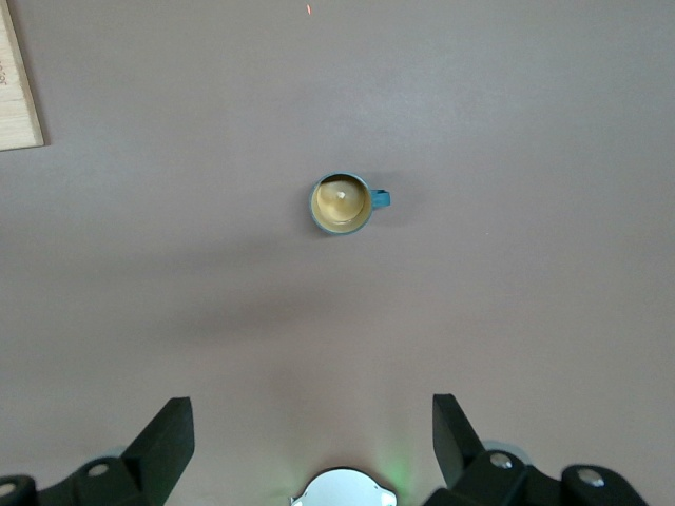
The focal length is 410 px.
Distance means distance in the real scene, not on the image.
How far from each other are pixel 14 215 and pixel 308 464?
2.080 feet

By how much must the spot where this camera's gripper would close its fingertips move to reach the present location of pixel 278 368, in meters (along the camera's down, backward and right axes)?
(0.130, -0.518, -0.091)

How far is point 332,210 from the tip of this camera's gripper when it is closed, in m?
0.467

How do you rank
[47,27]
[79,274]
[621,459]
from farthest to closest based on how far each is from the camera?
[621,459]
[79,274]
[47,27]

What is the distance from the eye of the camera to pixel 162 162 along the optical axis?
61.0 centimetres

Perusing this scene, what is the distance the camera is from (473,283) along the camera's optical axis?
0.641 m

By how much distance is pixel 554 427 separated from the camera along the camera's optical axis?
2.279ft

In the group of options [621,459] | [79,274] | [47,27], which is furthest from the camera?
[621,459]

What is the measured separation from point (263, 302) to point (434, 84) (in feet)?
1.364

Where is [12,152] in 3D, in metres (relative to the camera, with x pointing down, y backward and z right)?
(-0.154, -0.607, -0.492)

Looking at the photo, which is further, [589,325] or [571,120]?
[589,325]

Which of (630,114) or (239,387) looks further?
(239,387)

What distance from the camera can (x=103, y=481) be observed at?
99 mm

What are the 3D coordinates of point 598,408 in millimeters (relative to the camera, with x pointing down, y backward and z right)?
(261, -685, 438)

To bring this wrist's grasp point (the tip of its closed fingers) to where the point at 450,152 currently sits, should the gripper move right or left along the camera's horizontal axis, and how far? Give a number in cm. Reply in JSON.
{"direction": "right", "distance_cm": 17.3}

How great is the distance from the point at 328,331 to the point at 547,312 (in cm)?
35.3

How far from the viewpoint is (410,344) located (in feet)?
2.187

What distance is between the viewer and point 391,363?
67.5 centimetres

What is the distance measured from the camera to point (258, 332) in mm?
667

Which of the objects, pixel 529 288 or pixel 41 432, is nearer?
pixel 529 288

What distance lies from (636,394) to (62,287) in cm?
96.5

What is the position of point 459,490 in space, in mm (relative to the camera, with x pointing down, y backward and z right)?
(54, -92, 27)

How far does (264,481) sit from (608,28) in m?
0.898

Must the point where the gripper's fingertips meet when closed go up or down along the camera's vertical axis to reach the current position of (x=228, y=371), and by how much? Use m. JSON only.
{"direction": "down", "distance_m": 0.137}

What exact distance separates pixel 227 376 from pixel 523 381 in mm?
496

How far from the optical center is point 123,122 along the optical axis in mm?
598

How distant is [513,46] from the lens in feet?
1.852
